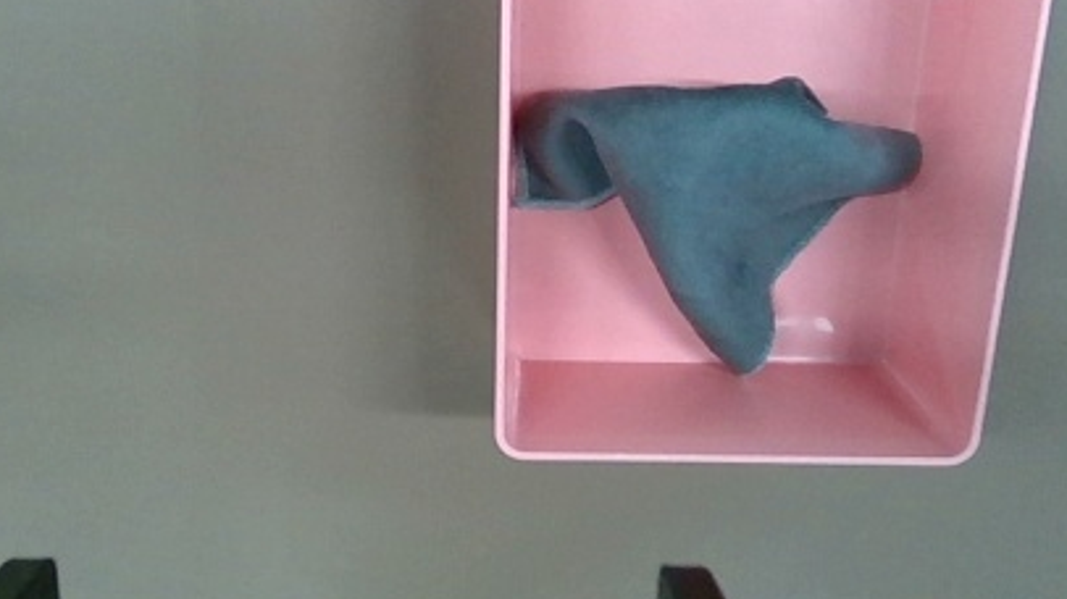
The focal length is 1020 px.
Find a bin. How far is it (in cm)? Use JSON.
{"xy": [771, 405], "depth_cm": 55.5}
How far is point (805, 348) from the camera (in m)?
0.60
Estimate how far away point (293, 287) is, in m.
0.60
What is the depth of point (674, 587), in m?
0.14
